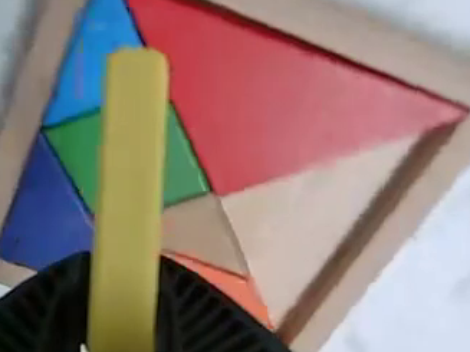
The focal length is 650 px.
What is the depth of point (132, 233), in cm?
11.1
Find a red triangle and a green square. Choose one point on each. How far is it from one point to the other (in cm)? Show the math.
Red triangle: at (270, 105), depth ≈ 16.7 cm
Green square: at (74, 140), depth ≈ 17.4 cm
Offset in the image plane ≈ 5.2 cm
Depth offset = 17.4 − 16.7 = 0.7 cm
Straight-line distance = √(offset in the image plane² + depth offset²) = √(5.2² + 0.7²) = 5.2 cm
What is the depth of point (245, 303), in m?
0.204
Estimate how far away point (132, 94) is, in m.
0.112
